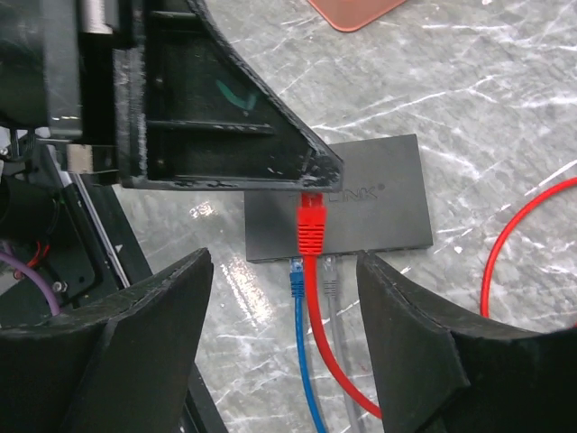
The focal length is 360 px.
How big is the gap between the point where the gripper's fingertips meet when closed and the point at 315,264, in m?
0.03

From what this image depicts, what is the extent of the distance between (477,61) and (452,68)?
0.080 ft

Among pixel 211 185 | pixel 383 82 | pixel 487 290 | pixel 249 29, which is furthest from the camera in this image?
pixel 249 29

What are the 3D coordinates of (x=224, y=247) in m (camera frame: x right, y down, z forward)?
(-0.069, 0.032, 0.344)

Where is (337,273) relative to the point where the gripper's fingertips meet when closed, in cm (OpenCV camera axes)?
(4.4, 3.5, 17.1)

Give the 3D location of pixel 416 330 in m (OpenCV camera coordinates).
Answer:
(0.026, 0.025, 0.075)

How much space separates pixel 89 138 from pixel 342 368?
264 millimetres

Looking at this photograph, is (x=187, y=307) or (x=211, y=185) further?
(x=211, y=185)

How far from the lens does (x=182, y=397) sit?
0.371ft

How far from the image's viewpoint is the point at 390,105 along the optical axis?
34.9 cm

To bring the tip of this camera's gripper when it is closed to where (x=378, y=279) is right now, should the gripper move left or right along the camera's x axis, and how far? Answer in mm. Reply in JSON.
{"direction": "right", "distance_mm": 32}

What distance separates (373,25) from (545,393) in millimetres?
400

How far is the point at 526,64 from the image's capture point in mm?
336

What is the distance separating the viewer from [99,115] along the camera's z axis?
0.12 m

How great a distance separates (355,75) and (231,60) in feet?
0.84

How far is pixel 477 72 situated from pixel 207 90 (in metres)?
0.31

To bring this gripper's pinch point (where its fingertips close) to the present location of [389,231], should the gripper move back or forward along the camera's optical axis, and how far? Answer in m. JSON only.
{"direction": "forward", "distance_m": 0.148}

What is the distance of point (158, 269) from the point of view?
350mm

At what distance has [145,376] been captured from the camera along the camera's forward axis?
0.09 meters

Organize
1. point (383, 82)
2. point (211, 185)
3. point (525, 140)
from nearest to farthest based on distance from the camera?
point (211, 185), point (525, 140), point (383, 82)

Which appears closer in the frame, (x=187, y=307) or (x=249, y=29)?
(x=187, y=307)

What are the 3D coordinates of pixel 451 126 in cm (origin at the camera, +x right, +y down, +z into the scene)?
(14.8, -8.3, 33.4)

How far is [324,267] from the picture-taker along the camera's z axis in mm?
310

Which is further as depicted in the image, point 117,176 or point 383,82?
point 383,82

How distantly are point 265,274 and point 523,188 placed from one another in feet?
0.80

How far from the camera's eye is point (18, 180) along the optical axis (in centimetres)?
34.1

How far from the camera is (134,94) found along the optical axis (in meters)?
0.12
